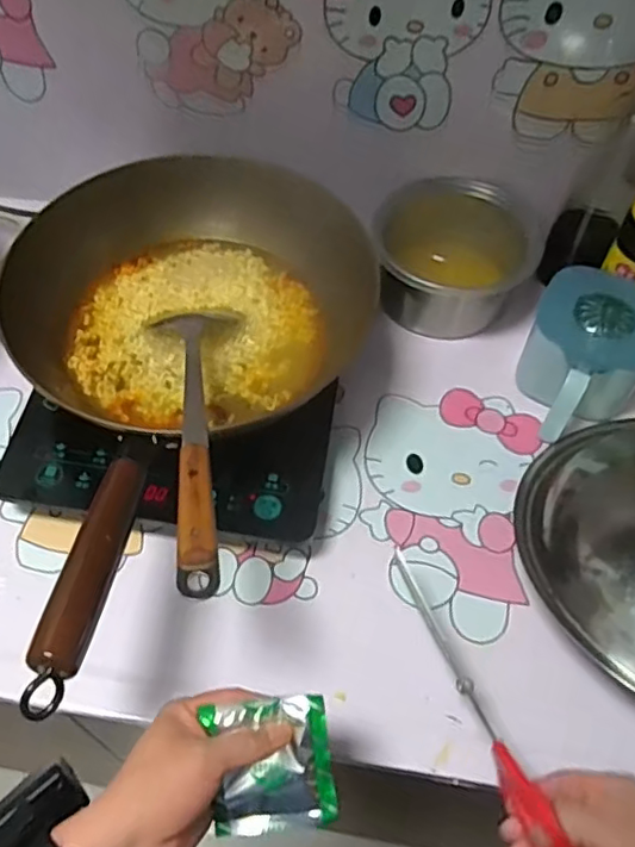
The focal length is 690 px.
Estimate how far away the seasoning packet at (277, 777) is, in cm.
40.2
